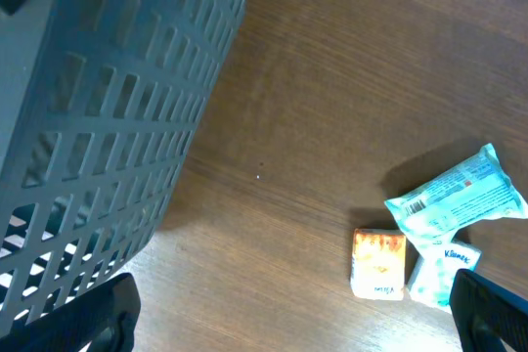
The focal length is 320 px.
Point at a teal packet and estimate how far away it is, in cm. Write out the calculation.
Location: (470, 195)
Edges: (407, 237), (509, 180)
Span in pixels = sqrt((509 - 407)^2 + (237 - 180)^2) = 117 px
Physical span ≈ 11.5 cm
Distance = focal length * physical span / span in pixels = 320 * 11.5 / 117 = 31.5 cm
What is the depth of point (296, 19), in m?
0.355
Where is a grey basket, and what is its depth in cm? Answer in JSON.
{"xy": [102, 67], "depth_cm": 16.1}
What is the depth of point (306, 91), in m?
0.361
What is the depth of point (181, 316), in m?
0.402
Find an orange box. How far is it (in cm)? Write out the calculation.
Location: (377, 273)
Edges: (376, 298), (380, 229)
Span in pixels = sqrt((380 - 376)^2 + (298 - 229)^2) = 69 px
Physical span ≈ 7.7 cm
Distance = focal length * physical span / span in pixels = 320 * 7.7 / 69 = 35.7 cm
